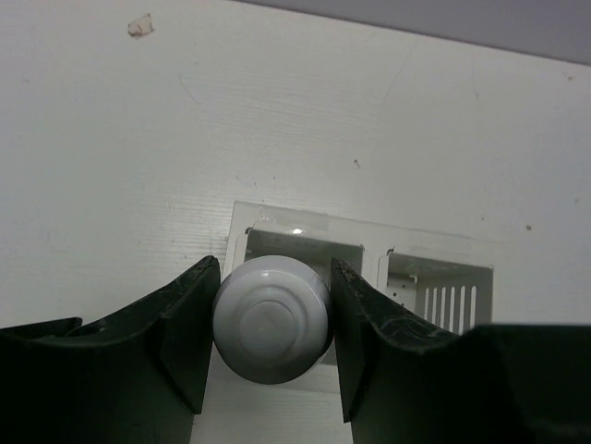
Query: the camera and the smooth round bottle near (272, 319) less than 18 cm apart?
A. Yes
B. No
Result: A.
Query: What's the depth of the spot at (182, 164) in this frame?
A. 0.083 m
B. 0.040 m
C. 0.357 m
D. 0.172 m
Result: C.
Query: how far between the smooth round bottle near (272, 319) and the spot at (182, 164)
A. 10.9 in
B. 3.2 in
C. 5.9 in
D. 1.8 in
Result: A.
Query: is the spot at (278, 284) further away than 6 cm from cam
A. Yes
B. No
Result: A.
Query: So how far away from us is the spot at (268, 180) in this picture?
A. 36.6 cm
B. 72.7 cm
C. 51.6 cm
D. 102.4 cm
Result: A.
